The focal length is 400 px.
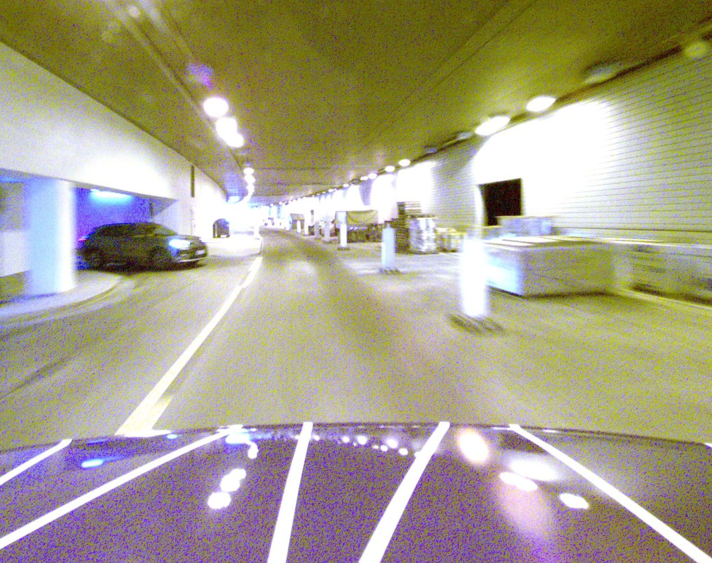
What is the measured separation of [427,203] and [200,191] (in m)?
12.4

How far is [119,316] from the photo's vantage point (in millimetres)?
6921

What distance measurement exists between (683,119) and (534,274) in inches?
160

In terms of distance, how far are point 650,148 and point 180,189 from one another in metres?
15.7

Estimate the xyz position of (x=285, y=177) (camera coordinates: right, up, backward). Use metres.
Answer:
(-5.11, 7.33, -27.31)

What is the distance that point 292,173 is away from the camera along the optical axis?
25.0 meters

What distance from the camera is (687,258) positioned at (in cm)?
721

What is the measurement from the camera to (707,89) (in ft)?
23.7

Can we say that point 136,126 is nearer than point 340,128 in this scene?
Yes

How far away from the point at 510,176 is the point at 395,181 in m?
12.2

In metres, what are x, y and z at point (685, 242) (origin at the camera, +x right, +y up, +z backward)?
(5.80, 0.78, -7.98)

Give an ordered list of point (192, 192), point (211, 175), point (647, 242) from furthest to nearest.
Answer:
point (211, 175) > point (192, 192) > point (647, 242)

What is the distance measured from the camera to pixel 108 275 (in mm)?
11930

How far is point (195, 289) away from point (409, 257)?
863 cm

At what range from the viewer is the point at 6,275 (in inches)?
311

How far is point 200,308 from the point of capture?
7.51 m

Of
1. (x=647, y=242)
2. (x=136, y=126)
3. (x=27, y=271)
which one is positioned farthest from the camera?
(x=136, y=126)

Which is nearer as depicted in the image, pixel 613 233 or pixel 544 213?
pixel 613 233

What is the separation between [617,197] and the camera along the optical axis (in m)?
9.37

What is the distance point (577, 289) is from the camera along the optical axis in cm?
745

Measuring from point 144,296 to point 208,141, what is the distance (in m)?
6.92

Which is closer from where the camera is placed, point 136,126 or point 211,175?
point 136,126

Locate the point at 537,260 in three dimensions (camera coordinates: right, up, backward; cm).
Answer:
(296, 40, -718)
